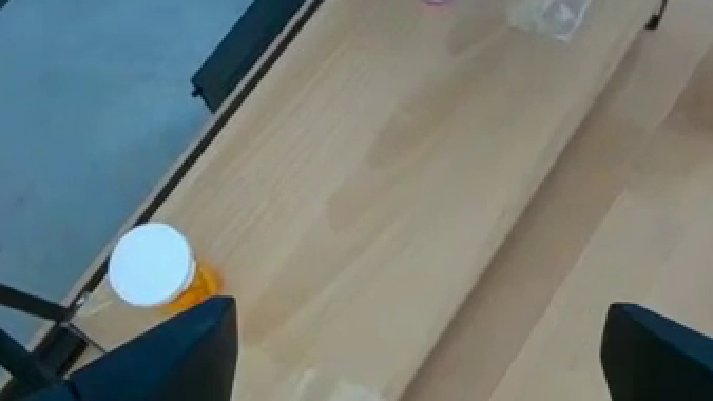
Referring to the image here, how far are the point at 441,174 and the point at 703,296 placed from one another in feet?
0.60

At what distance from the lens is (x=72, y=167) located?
4.984 ft

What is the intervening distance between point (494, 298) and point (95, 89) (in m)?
1.38

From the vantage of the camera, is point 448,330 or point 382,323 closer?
point 382,323

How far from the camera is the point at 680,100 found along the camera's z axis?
473 millimetres

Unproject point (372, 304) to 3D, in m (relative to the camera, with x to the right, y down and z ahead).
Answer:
(0.010, 0.063, 0.407)

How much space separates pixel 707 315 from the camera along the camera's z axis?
1.376 ft

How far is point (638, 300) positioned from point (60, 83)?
1.51m

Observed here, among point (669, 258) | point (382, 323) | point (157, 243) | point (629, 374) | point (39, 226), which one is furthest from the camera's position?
point (39, 226)

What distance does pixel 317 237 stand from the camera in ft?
1.40

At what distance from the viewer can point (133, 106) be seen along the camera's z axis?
155.6cm

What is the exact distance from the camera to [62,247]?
4.756ft

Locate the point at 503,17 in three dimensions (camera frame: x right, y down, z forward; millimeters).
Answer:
(99, -123, 465)

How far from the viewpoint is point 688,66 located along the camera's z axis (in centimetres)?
48.1

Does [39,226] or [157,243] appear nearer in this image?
[157,243]

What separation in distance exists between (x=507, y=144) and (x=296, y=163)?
13.6cm

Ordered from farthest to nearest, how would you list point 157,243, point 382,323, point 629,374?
point 382,323 → point 157,243 → point 629,374

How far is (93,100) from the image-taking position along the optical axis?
157.8cm

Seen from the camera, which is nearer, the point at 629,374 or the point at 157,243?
the point at 629,374

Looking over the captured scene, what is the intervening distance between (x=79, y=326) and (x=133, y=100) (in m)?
1.22

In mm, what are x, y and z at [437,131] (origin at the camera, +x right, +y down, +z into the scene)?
(52, -44, 441)

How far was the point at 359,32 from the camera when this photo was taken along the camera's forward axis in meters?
0.48

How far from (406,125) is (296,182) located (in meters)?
0.08
